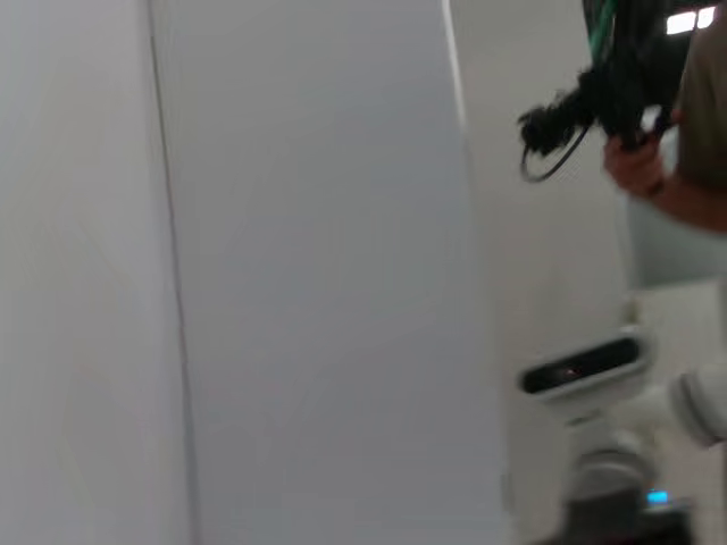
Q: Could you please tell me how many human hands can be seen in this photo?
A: One human hand can be seen.
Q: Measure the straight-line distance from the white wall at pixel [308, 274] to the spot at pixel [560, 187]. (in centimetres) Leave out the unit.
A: 105
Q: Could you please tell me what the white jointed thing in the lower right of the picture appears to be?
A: It appears to be part of a white robot arm.
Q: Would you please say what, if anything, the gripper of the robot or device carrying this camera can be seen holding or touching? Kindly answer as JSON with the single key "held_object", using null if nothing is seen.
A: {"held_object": null}
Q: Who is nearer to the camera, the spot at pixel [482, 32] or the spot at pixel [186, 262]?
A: spot at pixel [186, 262]
